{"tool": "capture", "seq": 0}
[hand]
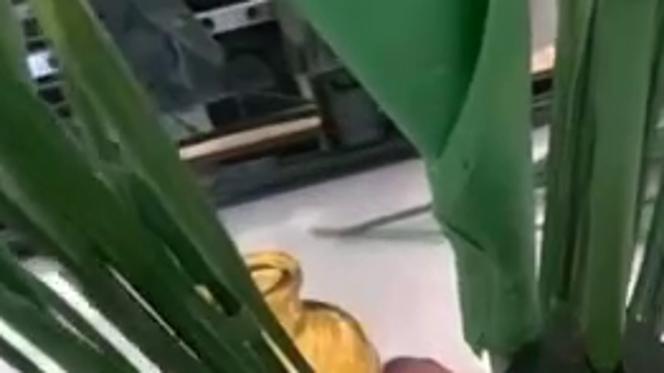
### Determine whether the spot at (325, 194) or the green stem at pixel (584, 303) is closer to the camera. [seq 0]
The green stem at pixel (584, 303) is closer.

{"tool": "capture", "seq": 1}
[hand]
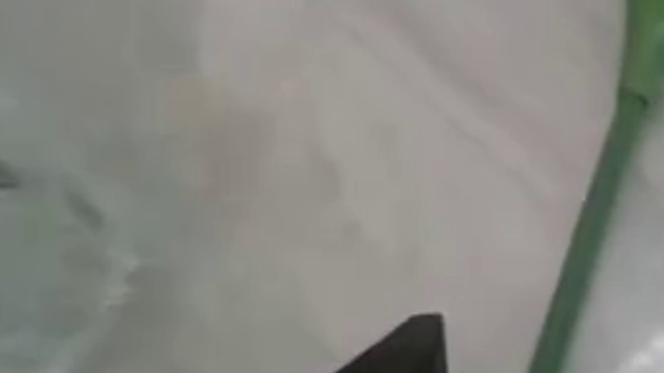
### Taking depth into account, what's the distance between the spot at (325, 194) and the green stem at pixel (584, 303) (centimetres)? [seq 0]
~52.0 centimetres

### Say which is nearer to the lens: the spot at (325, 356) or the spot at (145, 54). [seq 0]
Looks like the spot at (325, 356).

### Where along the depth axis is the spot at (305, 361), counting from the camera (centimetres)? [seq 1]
It's about 15.7 centimetres away.

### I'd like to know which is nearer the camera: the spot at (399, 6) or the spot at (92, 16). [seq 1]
The spot at (399, 6), I think.

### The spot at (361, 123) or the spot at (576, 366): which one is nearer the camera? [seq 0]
Should be the spot at (576, 366).

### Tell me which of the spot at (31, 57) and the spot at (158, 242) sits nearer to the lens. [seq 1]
Pretty sure it's the spot at (158, 242).

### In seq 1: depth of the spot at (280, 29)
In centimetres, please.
20.7 centimetres or so.

